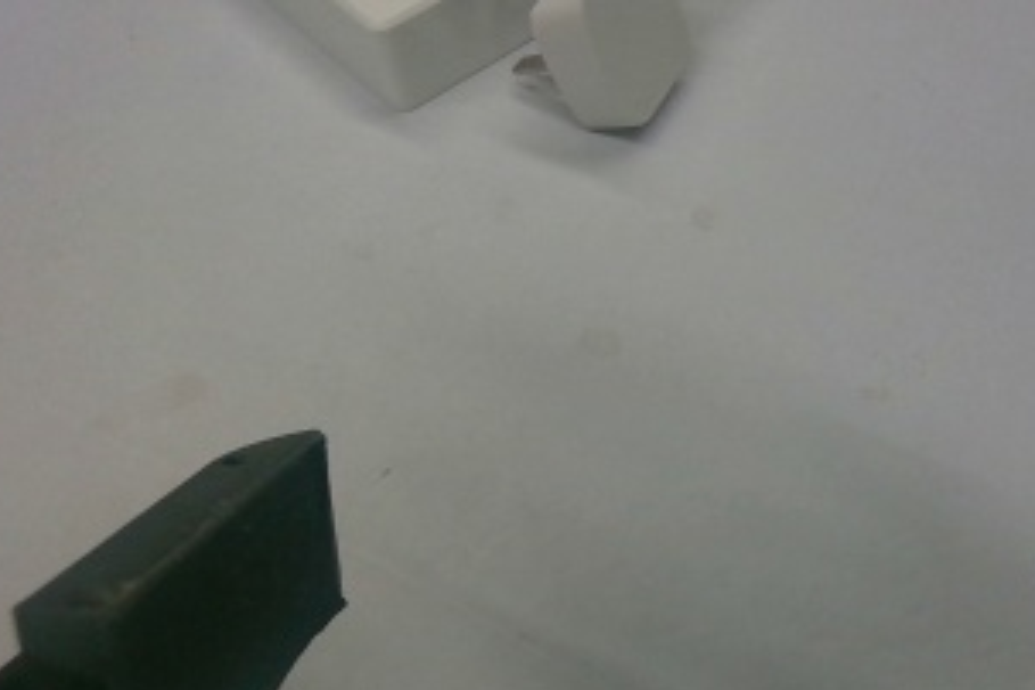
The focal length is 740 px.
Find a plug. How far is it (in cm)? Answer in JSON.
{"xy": [613, 56], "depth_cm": 17.4}
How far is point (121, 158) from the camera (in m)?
0.190
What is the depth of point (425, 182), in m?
0.186
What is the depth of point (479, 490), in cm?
14.6
